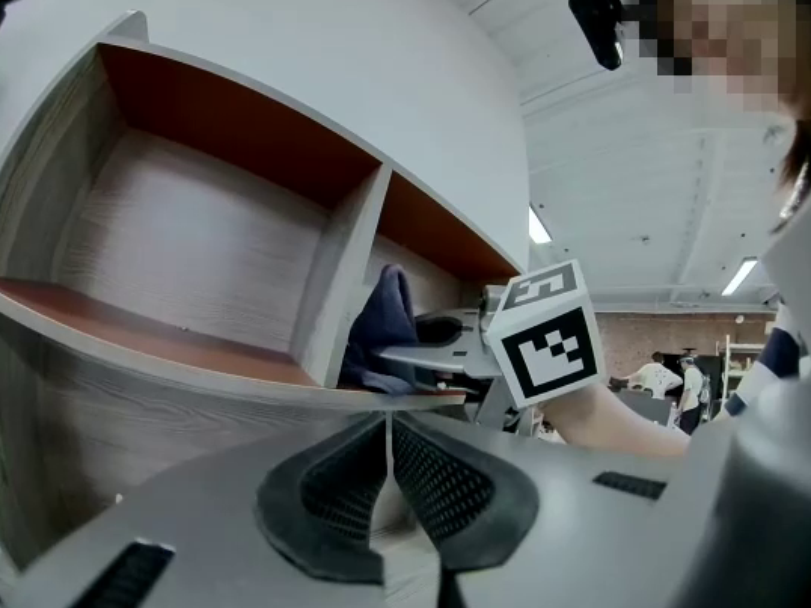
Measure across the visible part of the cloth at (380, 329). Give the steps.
Actual size ≈ 11.2 cm
Edges: (377, 392), (384, 265)
Apparent size = sqrt((384 - 377)^2 + (392 - 265)^2) = 127 px
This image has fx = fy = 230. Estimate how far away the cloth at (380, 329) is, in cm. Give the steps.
Distance = focal length * actual size / apparent size = 230 * 11.2 / 127 = 20.3 cm
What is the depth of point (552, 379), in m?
0.12
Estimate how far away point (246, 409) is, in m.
0.23
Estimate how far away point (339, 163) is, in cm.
20.3
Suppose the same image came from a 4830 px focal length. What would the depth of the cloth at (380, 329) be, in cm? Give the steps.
Distance = focal length * actual size / apparent size = 4830 * 11.2 / 127 = 426.0 cm
